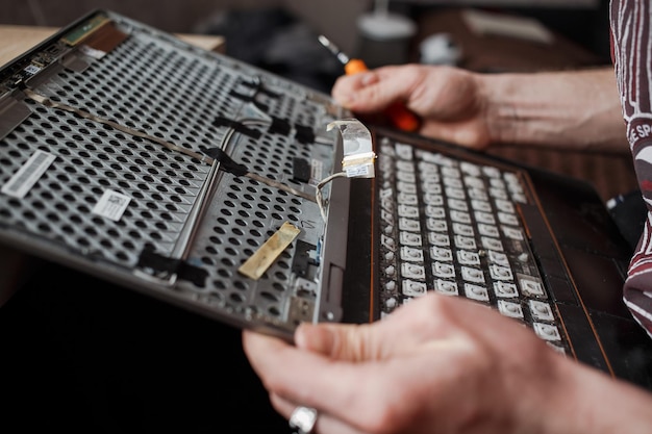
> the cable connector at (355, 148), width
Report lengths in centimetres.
2.1 cm
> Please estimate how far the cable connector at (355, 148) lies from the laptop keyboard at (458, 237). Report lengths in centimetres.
10.3 cm
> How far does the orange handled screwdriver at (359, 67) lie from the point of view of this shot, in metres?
0.674 m
